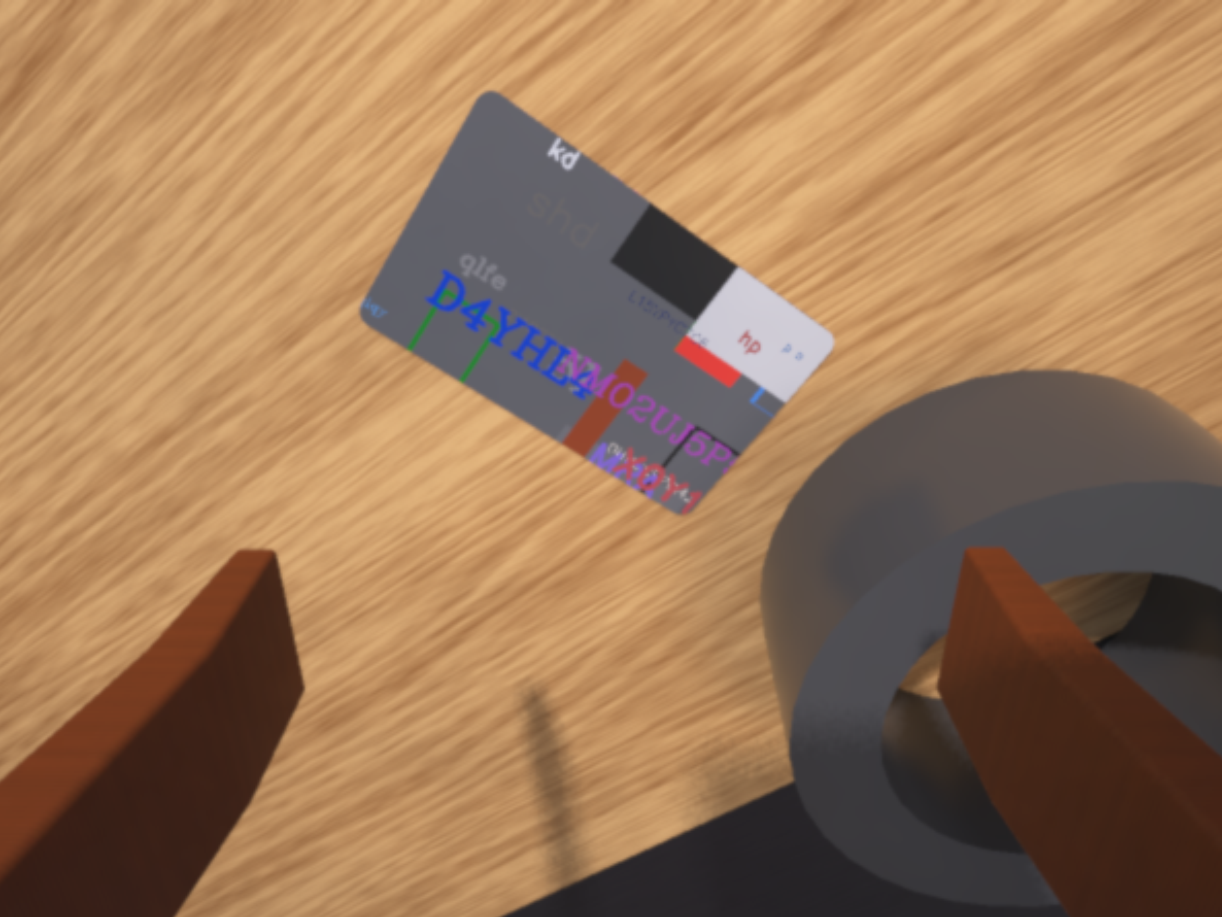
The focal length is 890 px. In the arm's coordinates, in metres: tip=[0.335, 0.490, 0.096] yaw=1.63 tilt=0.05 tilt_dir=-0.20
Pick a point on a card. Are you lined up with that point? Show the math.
Card: pixel (588, 310)
Going straight down, the gripper lands at: (623, 363)
Gap right in the image ≈ -0.007 m
Gap up in the image ≈ 0.011 m
Image right, in the arm's axes = (cos(yaw), sin(yaw)) = (cos(1.63), sin(1.63)) = (-0.059, 0.998)
Image up, in the arm's axes = (-sin(yaw), cos(yaw)) = (-0.998, -0.059)
Move = gap right × image right + gap up × image up = -0.007 × (-0.059, 0.998) + 0.011 × (-0.998, -0.059) = (-0.011, -0.008) m
Goal = tip + move = (0.335, 0.490) + (-0.011, -0.008) = (0.324, 0.482) m
Length of the move = √((-0.011)² + (-0.008)²) = 0.014 m
Lined up (within 0.02 m)? 0.014 < 0.02, so yes
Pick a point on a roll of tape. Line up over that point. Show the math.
Roll of tape: pixel (1062, 516)
Going straight down, the gripper lands at: (623, 363)
Gap right in the image ≈ 0.075 m
Gap up in the image ≈ -0.009 m
Image right, in the arm's axes = (cos(yaw), sin(yaw)) = (cos(1.63), sin(1.63)) = (-0.059, 0.998)
Image up, in the arm's axes = (-sin(yaw), cos(yaw)) = (-0.998, -0.059)
Move = gap right × image right + gap up × image up = 0.075 × (-0.059, 0.998) + (-0.009) × (-0.998, -0.059) = (0.005, 0.075) m
Goal = tip + move = (0.335, 0.490) + (0.005, 0.075) = (0.340, 0.565) m
Length of the move = √(0.005² + 0.075²) = 0.075 m
Lined up already (within 0.02 m)? 0.075 ≥ 0.02, so no
